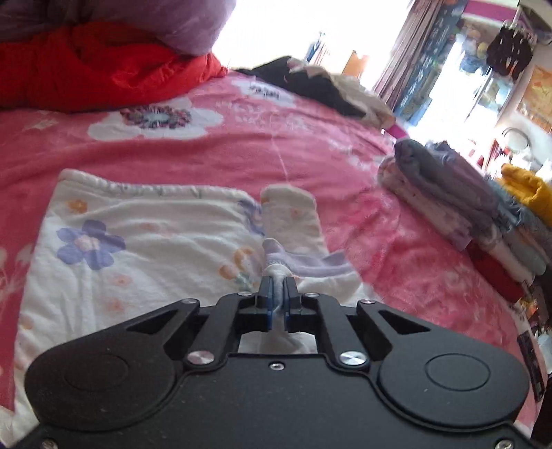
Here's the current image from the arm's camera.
> What's the distance from my viewpoint to the red quilt at (103, 66)? Roughly is fine.
It's about 276 mm away.
> Estimate how far from the lens the floral garment at (145, 249) is. Roughly is fine.
167 mm from the camera.
> I'm checking: the pink blanket at (396, 249) further than 240 mm from the camera?
Yes
